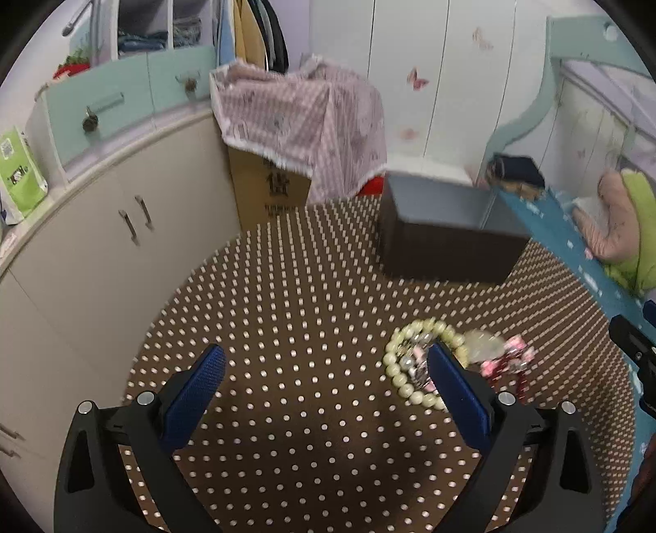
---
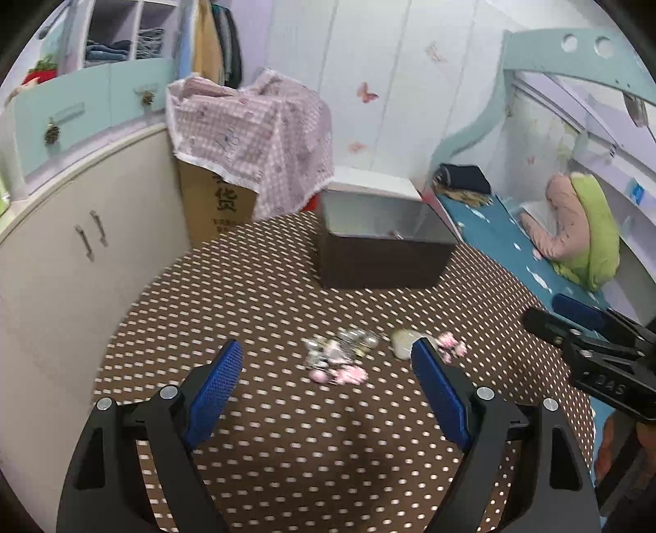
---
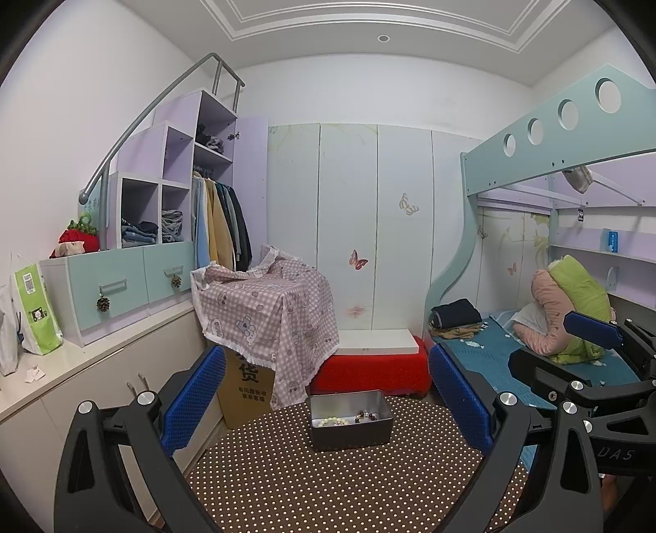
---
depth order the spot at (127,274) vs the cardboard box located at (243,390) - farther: the cardboard box located at (243,390)
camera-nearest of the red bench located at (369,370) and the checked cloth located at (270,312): the checked cloth
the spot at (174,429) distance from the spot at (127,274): 0.974 meters
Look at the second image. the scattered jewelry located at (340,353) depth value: 0.205 meters
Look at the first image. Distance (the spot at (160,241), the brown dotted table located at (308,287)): 0.693 meters
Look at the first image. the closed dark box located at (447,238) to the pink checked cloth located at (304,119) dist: 0.690 meters
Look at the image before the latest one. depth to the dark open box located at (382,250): 0.237 meters
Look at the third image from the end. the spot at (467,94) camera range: 1.011 meters
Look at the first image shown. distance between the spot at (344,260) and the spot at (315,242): 0.038 meters
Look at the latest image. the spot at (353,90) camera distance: 1.536 meters
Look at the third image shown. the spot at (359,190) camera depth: 1.651 meters
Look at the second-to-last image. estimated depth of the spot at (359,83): 1.155 meters
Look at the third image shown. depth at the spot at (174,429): 0.063 meters
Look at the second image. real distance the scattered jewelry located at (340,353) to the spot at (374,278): 0.093 meters
